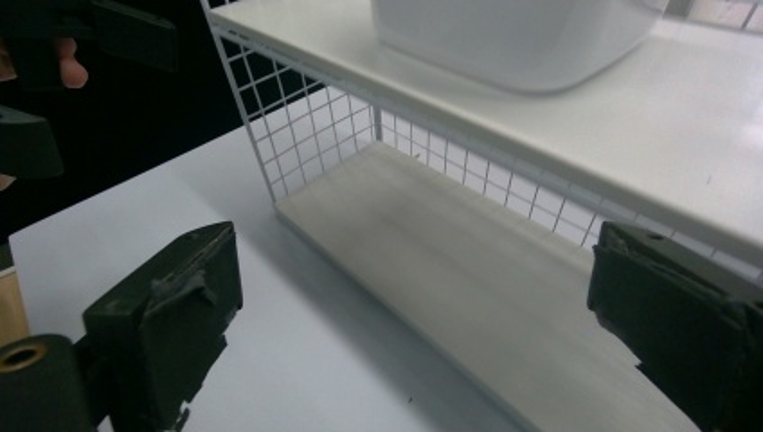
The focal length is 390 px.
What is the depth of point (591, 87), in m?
0.163
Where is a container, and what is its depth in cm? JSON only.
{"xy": [511, 36], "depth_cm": 15.3}
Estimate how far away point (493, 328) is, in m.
0.288
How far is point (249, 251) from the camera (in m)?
0.388
